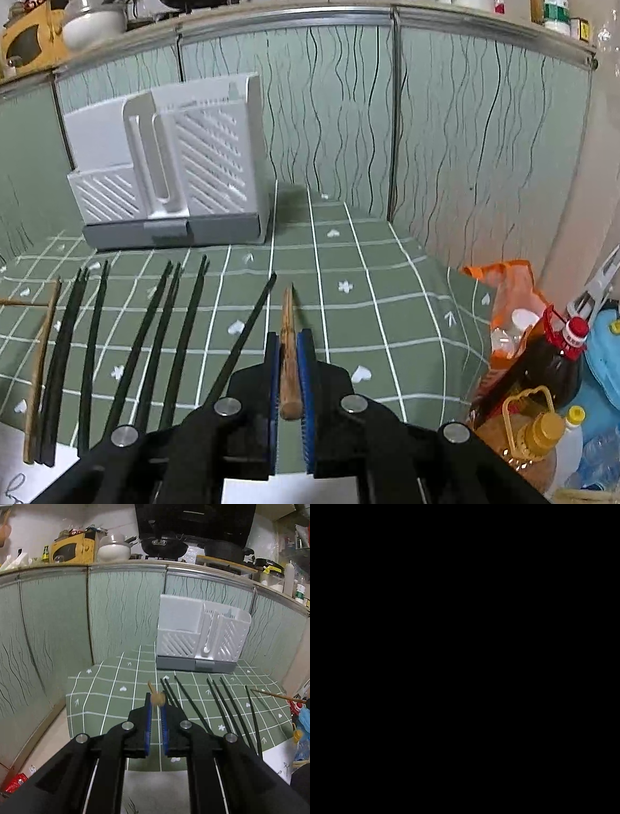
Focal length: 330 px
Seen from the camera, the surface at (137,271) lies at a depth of 33 centimetres.
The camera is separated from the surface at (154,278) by 32 centimetres.
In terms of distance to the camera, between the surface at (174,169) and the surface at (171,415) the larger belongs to the surface at (174,169).
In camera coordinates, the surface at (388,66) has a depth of 54 centimetres.
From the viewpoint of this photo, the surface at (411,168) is 63 centimetres away.
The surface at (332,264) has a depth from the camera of 34 centimetres.
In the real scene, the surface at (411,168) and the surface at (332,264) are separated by 39 centimetres, point to point.
